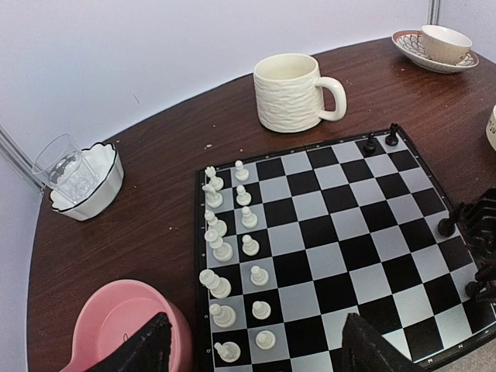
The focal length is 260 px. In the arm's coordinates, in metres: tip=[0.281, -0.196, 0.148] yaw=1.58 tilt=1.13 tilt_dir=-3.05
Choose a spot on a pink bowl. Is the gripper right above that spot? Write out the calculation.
Pink bowl: at (122, 305)
Going straight down, the gripper lands at: (283, 353)
Error right in the picture ≈ -0.169 m
Error up in the picture ≈ 0.041 m
Picture right, in the arm's axes = (cos(yaw), sin(yaw)) = (cos(1.58), sin(1.58)) = (-0.009, 1.000)
Picture up, in the arm's axes = (-sin(yaw), cos(yaw)) = (-1.000, -0.009)
Move = error right × picture right + error up × picture up = -0.169 × (-0.009, 1.000) + 0.041 × (-1.000, -0.009) = (-0.039, -0.169) m
New position = tip + move = (0.281, -0.196) + (-0.039, -0.169) = (0.242, -0.365) m
Distance to move = √((-0.039)² + (-0.169)²) = 0.173 m
Lined up (within 0.02 m)? 0.173 ≥ 0.02, so no
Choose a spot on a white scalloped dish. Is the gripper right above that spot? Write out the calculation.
White scalloped dish: at (102, 156)
Going straight down, the gripper lands at: (283, 353)
Error right in the picture ≈ -0.280 m
Error up in the picture ≈ 0.272 m
Picture right, in the arm's axes = (cos(yaw), sin(yaw)) = (cos(1.58), sin(1.58)) = (-0.009, 1.000)
Picture up, in the arm's axes = (-sin(yaw), cos(yaw)) = (-1.000, -0.009)
Move = error right × picture right + error up × picture up = -0.280 × (-0.009, 1.000) + 0.272 × (-1.000, -0.009) = (-0.269, -0.282) m
New position = tip + move = (0.281, -0.196) + (-0.269, -0.282) = (0.012, -0.478) m
Distance to move = √((-0.269)² + (-0.282)²) = 0.390 m
Lined up (within 0.02 m)? 0.390 ≥ 0.02, so no
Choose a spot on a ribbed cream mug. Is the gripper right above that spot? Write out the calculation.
Ribbed cream mug: at (290, 83)
Going straight down, the gripper lands at: (283, 353)
Error right in the picture ≈ 0.033 m
Error up in the picture ≈ 0.278 m
Picture right, in the arm's axes = (cos(yaw), sin(yaw)) = (cos(1.58), sin(1.58)) = (-0.009, 1.000)
Picture up, in the arm's axes = (-sin(yaw), cos(yaw)) = (-1.000, -0.009)
Move = error right × picture right + error up × picture up = 0.033 × (-0.009, 1.000) + 0.278 × (-1.000, -0.009) = (-0.278, 0.030) m
New position = tip + move = (0.281, -0.196) + (-0.278, 0.030) = (0.003, -0.166) m
Distance to move = √((-0.278)² + 0.030²) = 0.280 m
Lined up (within 0.02 m)? 0.280 ≥ 0.02, so no
